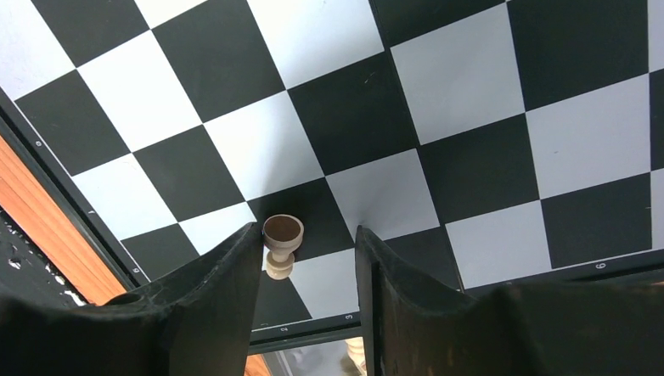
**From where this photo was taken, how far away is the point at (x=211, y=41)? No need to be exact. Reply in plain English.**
The point at (x=211, y=41) sits about 12 centimetres away.

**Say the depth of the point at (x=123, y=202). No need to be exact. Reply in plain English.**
Looks like 16 centimetres.

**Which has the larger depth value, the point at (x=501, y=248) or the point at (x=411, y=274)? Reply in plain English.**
It would be the point at (x=501, y=248).

